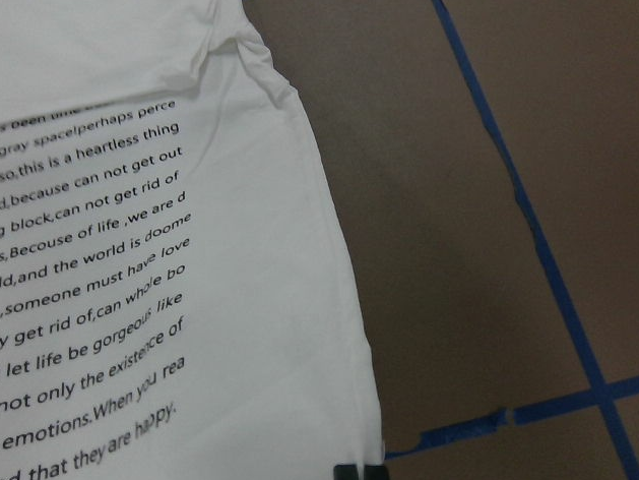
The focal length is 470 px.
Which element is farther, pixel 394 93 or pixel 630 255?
pixel 394 93

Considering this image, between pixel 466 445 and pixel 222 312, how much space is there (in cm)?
17.0

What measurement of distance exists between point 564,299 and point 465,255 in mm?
70

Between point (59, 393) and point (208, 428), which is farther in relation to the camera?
point (59, 393)

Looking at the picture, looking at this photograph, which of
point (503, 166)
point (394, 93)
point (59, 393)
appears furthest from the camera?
point (394, 93)

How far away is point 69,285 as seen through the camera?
1.008 ft

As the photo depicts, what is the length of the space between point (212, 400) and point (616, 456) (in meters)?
0.242

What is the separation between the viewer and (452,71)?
1.264ft

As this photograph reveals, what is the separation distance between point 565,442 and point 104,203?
0.338m

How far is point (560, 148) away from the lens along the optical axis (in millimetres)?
356

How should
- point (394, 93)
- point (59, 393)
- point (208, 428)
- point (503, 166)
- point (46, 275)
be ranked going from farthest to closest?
point (394, 93), point (503, 166), point (46, 275), point (59, 393), point (208, 428)

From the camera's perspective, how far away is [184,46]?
386mm

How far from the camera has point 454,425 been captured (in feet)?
0.957

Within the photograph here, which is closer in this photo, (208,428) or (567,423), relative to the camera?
(208,428)

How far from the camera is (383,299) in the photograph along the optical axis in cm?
32.2

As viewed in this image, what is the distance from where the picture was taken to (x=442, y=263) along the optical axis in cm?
32.9

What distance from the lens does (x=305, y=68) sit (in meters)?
0.393

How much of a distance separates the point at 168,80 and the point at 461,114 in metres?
0.232

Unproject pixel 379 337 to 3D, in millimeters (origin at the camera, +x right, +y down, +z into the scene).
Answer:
(40, 65, 313)

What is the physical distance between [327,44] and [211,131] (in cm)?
13.4

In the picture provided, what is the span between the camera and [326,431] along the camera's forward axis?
21.1 cm

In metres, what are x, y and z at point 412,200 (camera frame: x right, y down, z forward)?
(0.069, -0.029, 0.347)

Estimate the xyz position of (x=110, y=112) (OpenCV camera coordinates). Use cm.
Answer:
(-16.1, -9.8, 36.1)
